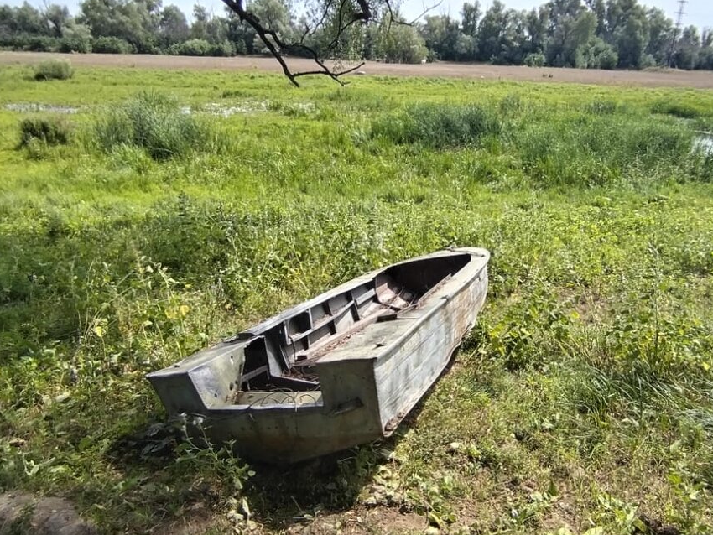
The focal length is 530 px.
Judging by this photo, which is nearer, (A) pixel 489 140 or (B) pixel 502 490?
(B) pixel 502 490

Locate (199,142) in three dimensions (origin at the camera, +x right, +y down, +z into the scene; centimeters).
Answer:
(-388, -314, 1360)

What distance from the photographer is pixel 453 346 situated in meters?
4.49

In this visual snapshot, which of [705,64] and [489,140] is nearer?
[489,140]

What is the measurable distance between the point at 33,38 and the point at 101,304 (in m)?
66.3

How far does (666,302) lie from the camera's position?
552cm

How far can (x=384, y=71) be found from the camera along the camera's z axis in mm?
44563

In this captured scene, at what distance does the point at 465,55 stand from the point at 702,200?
209 feet

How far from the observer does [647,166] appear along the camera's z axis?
40.1 ft

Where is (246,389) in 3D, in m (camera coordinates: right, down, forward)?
(-0.83, 0.93, 4.21)

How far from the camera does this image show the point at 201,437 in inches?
142

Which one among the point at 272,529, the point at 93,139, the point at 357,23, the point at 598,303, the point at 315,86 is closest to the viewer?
the point at 272,529

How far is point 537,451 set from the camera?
3.70m

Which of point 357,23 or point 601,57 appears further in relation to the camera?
point 601,57

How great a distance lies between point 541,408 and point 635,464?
809 mm

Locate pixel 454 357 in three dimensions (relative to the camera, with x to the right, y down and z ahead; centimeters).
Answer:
(92, 84, 493)

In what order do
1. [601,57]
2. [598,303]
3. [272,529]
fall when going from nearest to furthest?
[272,529] → [598,303] → [601,57]

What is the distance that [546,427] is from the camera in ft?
12.8

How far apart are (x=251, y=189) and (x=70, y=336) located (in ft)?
19.6

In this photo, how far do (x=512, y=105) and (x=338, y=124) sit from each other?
7387 mm

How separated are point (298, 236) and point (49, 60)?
39.7 metres

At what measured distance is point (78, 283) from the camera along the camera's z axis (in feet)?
20.2

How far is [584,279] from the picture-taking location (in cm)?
634
